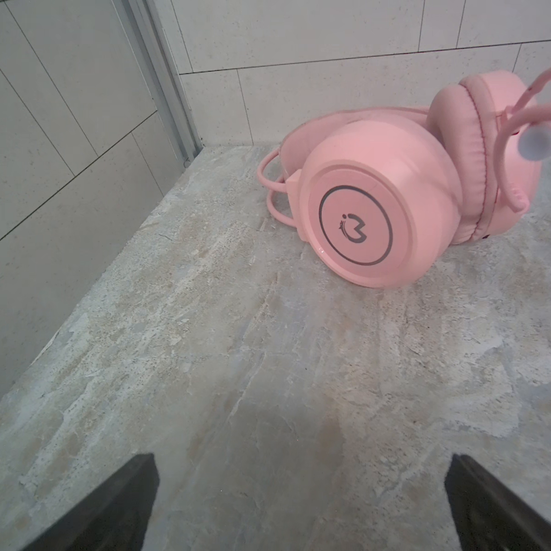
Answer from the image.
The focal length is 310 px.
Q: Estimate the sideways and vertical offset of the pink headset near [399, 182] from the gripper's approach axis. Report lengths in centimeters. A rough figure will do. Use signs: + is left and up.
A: (-5, 6)
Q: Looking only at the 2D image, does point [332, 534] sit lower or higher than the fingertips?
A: lower
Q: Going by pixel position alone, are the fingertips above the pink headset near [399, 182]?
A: no
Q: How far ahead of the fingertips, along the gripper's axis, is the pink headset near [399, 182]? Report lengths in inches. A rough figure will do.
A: 4
